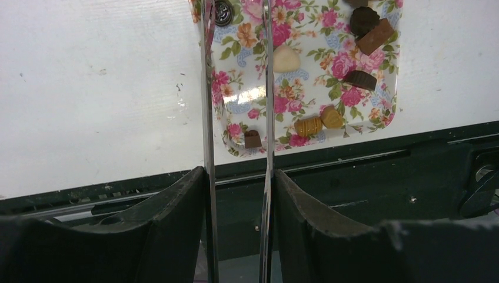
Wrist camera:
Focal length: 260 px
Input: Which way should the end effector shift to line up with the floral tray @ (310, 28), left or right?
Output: Right
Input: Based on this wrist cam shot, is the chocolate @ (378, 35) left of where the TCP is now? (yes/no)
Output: No
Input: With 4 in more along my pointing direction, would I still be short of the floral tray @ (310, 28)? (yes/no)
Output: Yes
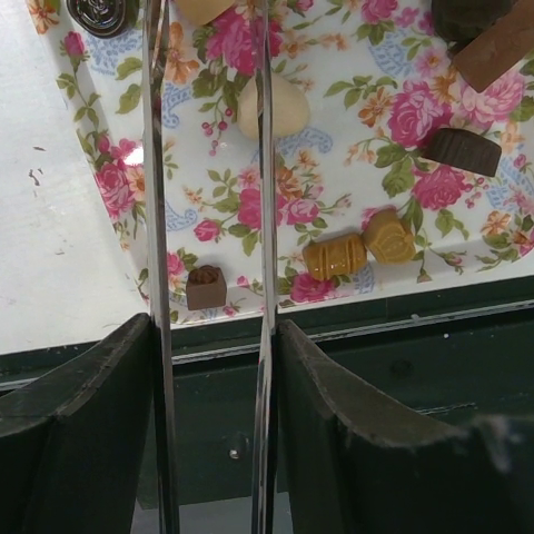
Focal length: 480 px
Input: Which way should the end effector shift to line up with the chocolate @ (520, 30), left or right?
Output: Right
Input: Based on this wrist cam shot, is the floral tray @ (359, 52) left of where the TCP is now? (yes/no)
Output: No
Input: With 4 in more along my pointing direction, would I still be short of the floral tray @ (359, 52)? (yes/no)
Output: Yes
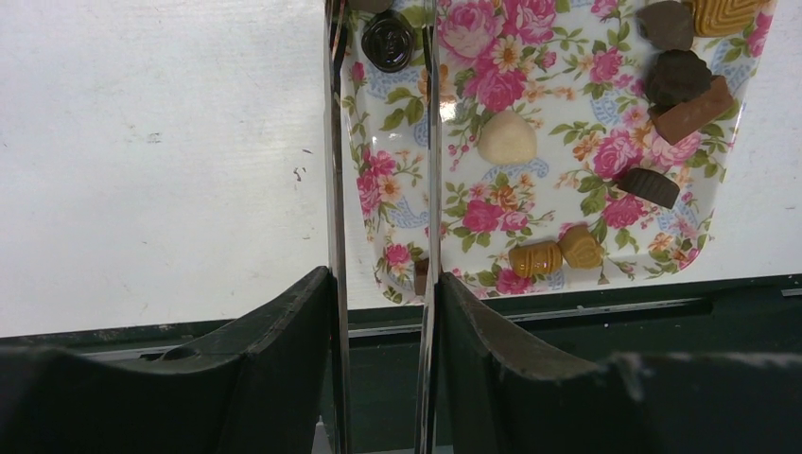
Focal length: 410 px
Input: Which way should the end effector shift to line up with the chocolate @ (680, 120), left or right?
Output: Right
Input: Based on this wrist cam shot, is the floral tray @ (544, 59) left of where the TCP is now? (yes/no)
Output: No
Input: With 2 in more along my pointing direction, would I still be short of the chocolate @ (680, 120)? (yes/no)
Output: Yes
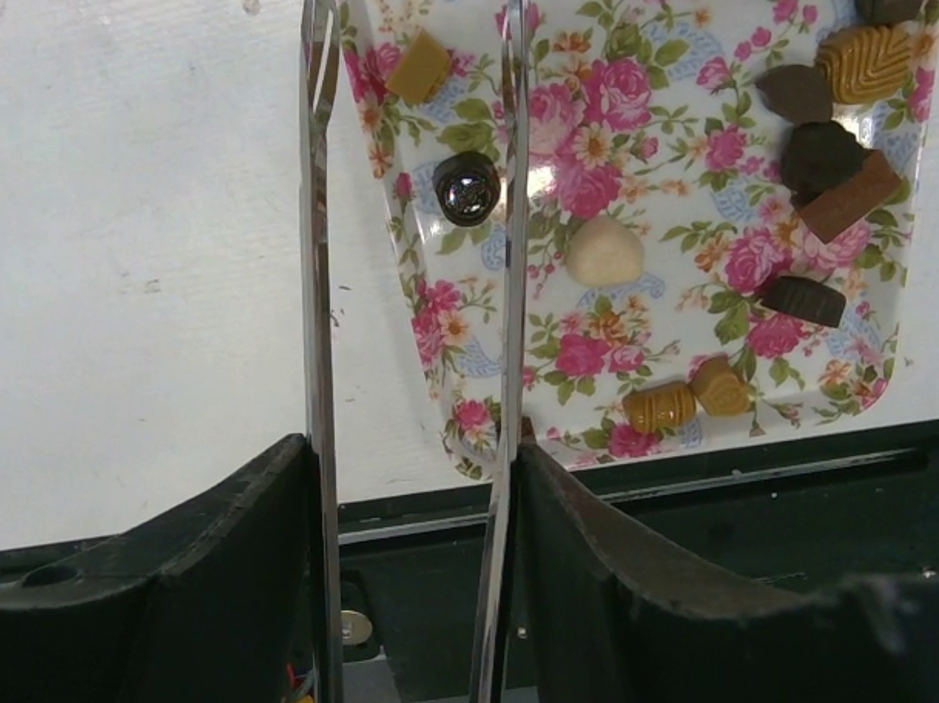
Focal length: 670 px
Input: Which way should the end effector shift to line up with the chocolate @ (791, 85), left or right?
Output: Right
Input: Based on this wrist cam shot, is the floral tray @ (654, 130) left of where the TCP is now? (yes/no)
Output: No
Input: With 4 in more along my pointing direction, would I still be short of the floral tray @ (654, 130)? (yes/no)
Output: Yes
